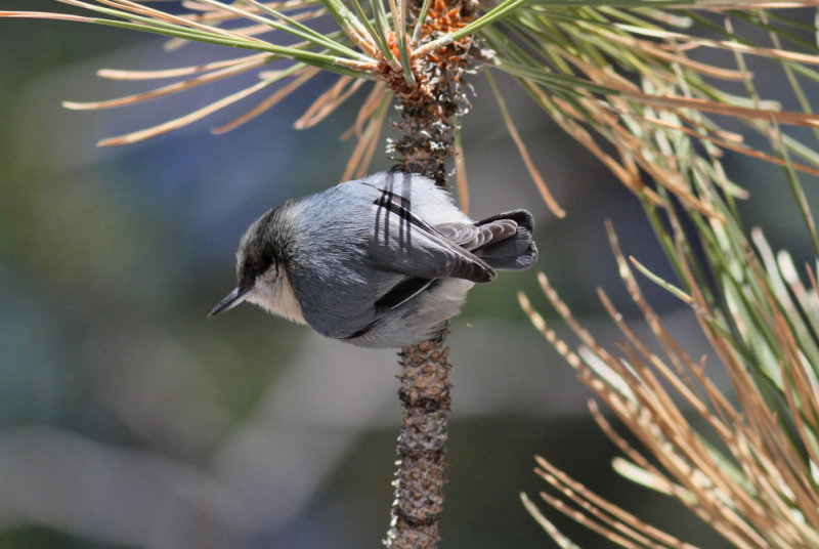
Q1. Give the depth of the gray bird relative to the camera. Answer in centimeters.
A1. roughly 30.6 centimetres

Q2. Find the distance between point x=361, y=59 and the camera. Answer in centimeters.
A2. roughly 28.8 centimetres

Q3. I'd like the distance from the camera to point x=376, y=272. Answer in centimeters.
A3. roughly 30.9 centimetres

Q4. Please estimate how far point x=511, y=224 lies from point x=376, y=272. Answer in centimeters.
A4. roughly 3.8 centimetres

Q5. I need to know: is point x=511, y=224 over 40 centimetres from the camera?
A5. no

Q6. In this picture, how far from the camera is point x=400, y=193 (centimeters)?
A6. roughly 30.8 centimetres

